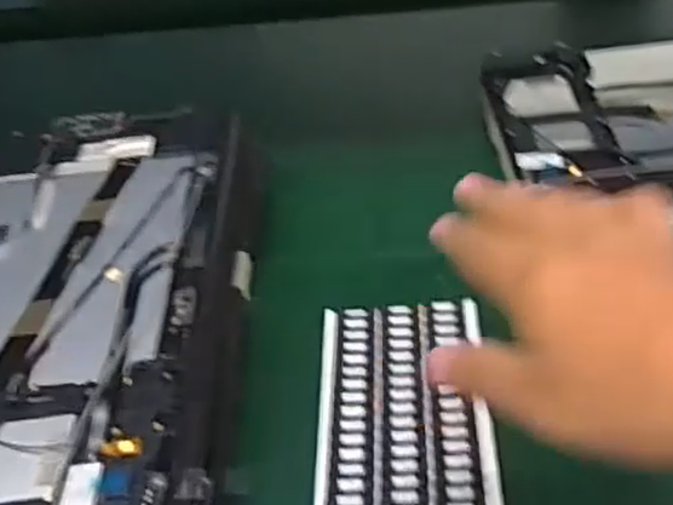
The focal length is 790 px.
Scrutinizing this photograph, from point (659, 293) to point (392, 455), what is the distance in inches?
5.87

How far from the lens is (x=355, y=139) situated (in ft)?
3.099

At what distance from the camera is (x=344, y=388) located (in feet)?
1.153

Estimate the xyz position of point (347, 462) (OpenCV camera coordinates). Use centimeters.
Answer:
(0.6, 8.2, 32.5)

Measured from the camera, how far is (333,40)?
91.6cm

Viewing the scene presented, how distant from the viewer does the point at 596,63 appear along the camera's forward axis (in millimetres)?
485

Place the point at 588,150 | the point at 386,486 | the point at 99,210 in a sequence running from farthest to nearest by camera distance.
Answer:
the point at 588,150, the point at 99,210, the point at 386,486

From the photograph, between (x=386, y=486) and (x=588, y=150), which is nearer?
(x=386, y=486)

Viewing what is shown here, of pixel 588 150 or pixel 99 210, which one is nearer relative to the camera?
pixel 99 210

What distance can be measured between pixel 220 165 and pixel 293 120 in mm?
541

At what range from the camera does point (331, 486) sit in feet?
1.042

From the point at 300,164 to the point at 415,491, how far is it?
0.655 metres

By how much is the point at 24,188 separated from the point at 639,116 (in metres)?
0.333

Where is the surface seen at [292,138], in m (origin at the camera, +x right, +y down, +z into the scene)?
(-0.050, -0.135, 0.925)

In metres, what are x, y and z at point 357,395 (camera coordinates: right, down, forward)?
(0.010, 0.060, 0.348)

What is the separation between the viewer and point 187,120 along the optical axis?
1.376 ft

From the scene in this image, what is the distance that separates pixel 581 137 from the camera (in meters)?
0.434

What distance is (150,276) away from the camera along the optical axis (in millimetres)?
341

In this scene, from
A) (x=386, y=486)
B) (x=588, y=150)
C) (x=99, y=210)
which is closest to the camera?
(x=386, y=486)

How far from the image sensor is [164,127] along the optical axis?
414 millimetres

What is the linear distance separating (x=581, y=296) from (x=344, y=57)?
2.498 ft

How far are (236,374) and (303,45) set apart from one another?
0.629 meters
